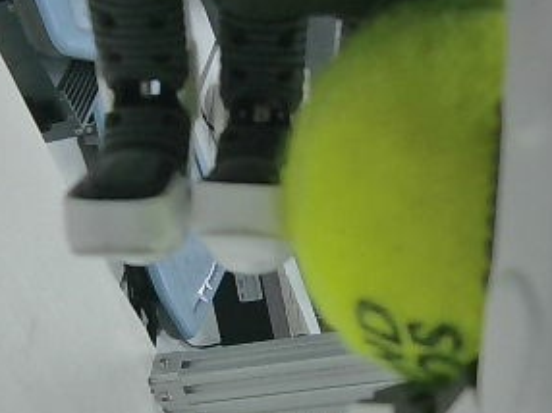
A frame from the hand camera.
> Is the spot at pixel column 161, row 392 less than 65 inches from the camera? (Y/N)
Y
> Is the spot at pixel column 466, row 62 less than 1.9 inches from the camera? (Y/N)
N
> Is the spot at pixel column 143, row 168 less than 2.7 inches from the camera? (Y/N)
N
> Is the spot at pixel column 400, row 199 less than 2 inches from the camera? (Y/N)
N
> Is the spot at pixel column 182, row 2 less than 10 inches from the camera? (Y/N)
Y
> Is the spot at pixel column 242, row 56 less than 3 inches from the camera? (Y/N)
N
